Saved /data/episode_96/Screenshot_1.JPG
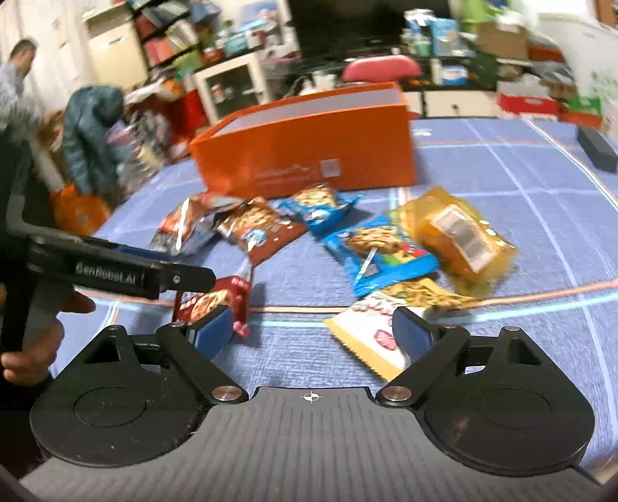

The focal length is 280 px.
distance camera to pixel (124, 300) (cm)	28.5
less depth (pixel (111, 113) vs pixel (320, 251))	pixel (320, 251)
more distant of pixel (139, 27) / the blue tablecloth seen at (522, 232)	pixel (139, 27)
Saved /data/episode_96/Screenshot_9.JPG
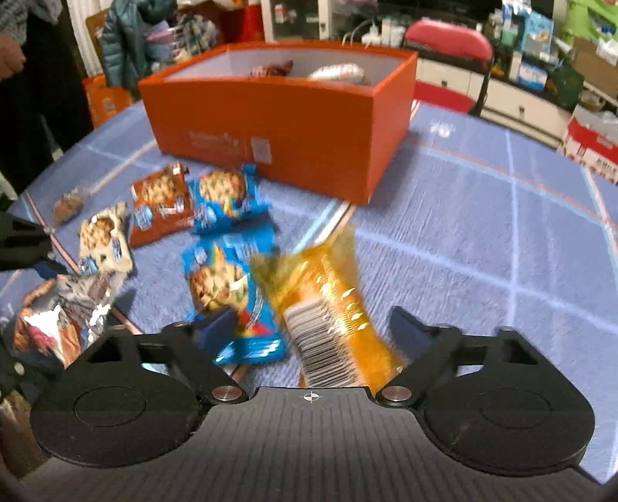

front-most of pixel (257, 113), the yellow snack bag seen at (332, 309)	yellow snack bag seen at (332, 309)
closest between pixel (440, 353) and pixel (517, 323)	pixel (440, 353)
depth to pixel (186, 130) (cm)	27.5
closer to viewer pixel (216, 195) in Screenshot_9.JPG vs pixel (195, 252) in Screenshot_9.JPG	pixel (195, 252) in Screenshot_9.JPG
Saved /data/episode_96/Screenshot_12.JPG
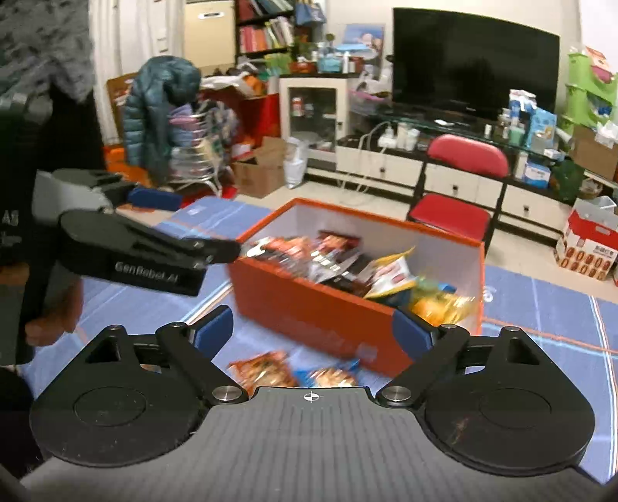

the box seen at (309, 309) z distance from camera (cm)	29.1
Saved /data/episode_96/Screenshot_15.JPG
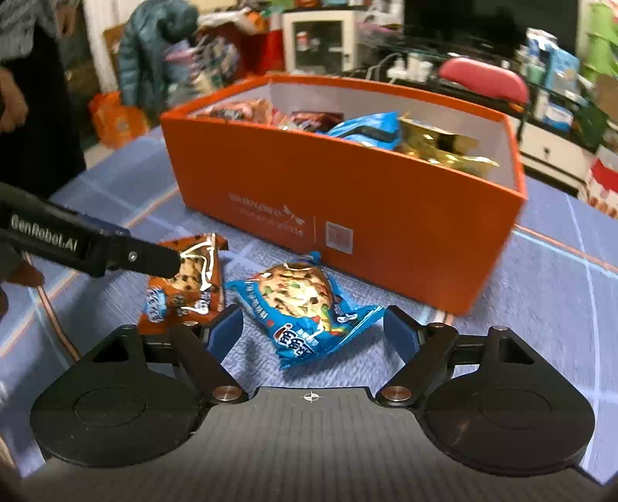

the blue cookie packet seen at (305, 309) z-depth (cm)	16.4
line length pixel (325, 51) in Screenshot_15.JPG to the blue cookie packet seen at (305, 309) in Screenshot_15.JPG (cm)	176.8
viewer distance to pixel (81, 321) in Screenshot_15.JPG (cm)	17.7
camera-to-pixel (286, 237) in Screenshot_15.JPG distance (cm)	22.0
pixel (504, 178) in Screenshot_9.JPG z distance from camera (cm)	27.1
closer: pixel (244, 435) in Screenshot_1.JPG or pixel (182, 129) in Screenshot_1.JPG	pixel (244, 435) in Screenshot_1.JPG
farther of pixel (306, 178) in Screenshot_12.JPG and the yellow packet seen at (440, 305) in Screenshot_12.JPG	pixel (306, 178) in Screenshot_12.JPG
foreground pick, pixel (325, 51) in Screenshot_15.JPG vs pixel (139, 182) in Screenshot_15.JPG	pixel (139, 182) in Screenshot_15.JPG
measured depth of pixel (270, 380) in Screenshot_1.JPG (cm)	18.2
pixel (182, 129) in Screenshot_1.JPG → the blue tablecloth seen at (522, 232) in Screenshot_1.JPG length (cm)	197.1
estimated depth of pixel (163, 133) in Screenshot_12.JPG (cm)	124.6
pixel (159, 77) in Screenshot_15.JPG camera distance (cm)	109.5
